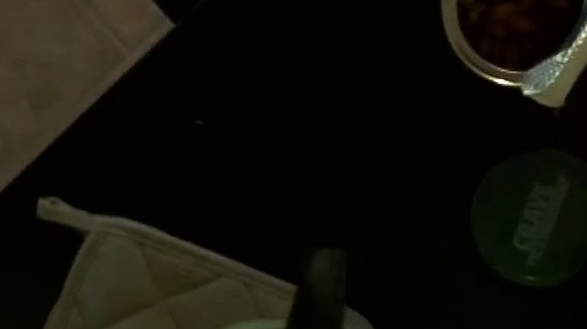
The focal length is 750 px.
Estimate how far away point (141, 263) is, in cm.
47.2
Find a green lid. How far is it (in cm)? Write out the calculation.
Location: (541, 204)
Edge pixels: (491, 267), (586, 165)
Apparent size = √((586 − 491)² + (267 − 165)²) = 139 px
True size ≈ 8.6 cm
Distance = focal length × true size ÷ apparent size = 750 × 8.6 ÷ 139 = 46.4 cm
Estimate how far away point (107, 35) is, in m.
1.200
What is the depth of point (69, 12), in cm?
119.7
